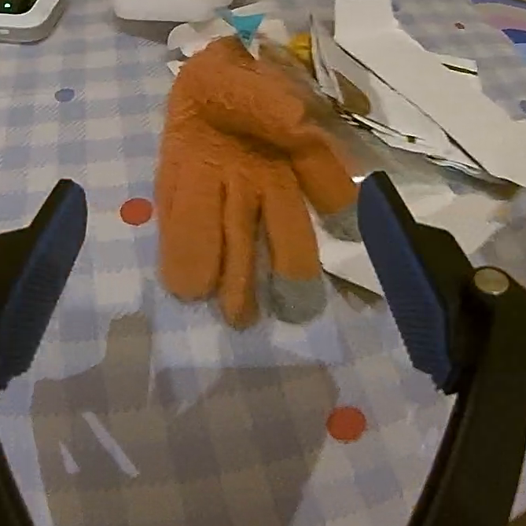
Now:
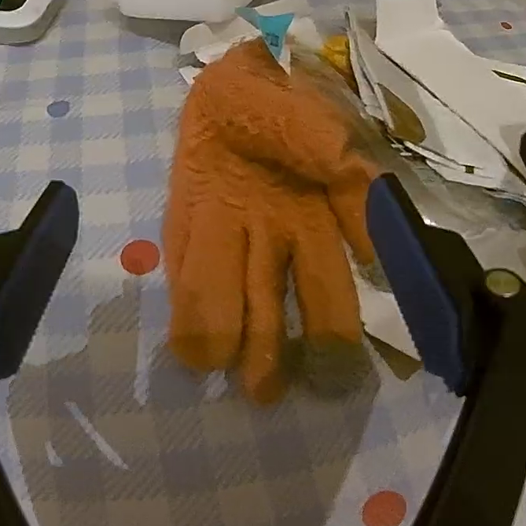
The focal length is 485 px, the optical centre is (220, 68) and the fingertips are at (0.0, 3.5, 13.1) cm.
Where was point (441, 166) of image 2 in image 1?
[386, 135]
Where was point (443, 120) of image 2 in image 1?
[390, 100]
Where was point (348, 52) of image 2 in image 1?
[310, 46]
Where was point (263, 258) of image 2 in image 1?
[237, 210]
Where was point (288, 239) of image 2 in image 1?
[259, 194]
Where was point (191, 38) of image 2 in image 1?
[177, 36]
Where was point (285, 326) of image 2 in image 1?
[257, 265]
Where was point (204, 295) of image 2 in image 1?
[189, 238]
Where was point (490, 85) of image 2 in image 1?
[439, 75]
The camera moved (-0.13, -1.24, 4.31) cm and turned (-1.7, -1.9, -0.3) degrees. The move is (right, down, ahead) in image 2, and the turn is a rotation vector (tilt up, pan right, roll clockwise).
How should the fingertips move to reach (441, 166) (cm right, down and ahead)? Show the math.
Same point in image 1: (386, 135)
Lens distortion: too large to triangulate
Depth ≈ 17.4 cm
Right of the camera ≈ 8.7 cm
Down from the camera ≈ 3.9 cm
From the fingertips = (right, down, depth) − fingertips = (8.7, 3.9, 17.4) − (0.0, 3.5, 13.1) = (8.7, 0.4, 4.3) cm
Is that point where the fingertips would close? no
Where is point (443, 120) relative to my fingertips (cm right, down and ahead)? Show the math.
Same point in image 1: (390, 100)
Lens distortion: too large to triangulate
Depth ≈ 19.9 cm
Right of the camera ≈ 9.9 cm
Down from the camera ≈ 2.3 cm
From the fingertips = (right, down, depth) − fingertips = (9.9, 2.3, 19.9) − (0.0, 3.5, 13.1) = (9.9, -1.2, 6.8) cm
Is that point where the fingertips would close? no
